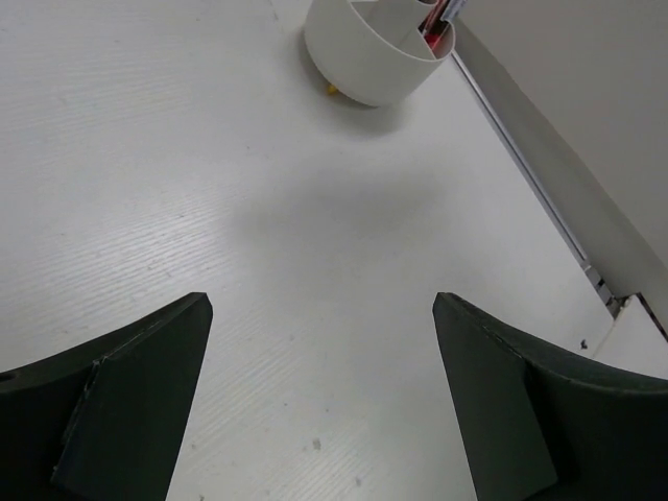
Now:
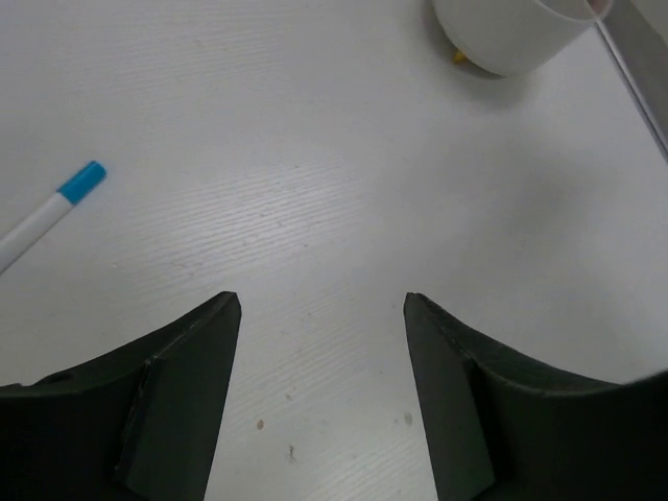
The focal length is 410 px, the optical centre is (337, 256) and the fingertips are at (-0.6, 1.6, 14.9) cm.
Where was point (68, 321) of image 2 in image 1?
out of view
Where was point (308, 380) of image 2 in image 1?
[212, 426]
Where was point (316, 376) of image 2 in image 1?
[221, 420]
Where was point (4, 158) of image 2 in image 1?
out of view
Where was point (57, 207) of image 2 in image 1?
out of view
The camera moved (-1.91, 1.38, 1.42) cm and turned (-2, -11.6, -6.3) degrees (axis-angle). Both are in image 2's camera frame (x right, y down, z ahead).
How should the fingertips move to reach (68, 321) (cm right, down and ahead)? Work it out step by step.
Match in image 1: out of view, so can't triangulate
Estimated depth ≈ 23.7 cm
Right of the camera ≈ -15.7 cm
Down from the camera ≈ 3.8 cm
Offset = (right, down, depth) - fingertips = (-15.7, 3.8, 23.7) - (-0.6, 1.6, 14.9) = (-15.1, 2.2, 8.8) cm
Between the fingers? no
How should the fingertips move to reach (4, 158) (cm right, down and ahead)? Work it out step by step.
Match in image 1: out of view, so can't triangulate
Estimated depth ≈ 24.6 cm
Right of the camera ≈ -20.2 cm
Down from the camera ≈ -6.0 cm
Offset = (right, down, depth) - fingertips = (-20.2, -6.0, 24.6) - (-0.6, 1.6, 14.9) = (-19.6, -7.6, 9.7) cm
Between the fingers? no
